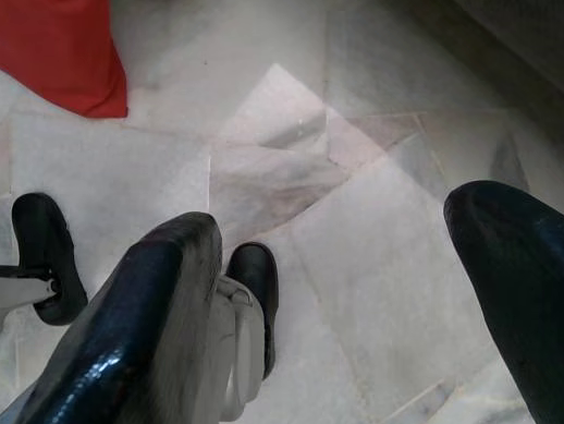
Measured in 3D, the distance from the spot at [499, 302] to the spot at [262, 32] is 61.2 centimetres.
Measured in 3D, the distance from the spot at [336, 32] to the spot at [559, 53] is 33.5 centimetres.
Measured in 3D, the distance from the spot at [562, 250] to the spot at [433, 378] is 64.6 centimetres.
